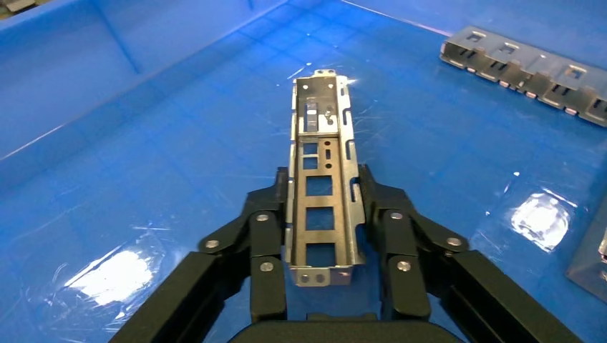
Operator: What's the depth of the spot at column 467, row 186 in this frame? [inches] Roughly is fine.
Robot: Approx. 8 inches.
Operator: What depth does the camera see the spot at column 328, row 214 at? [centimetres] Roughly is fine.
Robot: Approx. 18 centimetres.
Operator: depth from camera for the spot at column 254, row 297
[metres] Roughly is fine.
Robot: Approx. 0.08 metres.
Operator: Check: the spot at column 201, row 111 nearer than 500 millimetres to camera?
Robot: Yes.
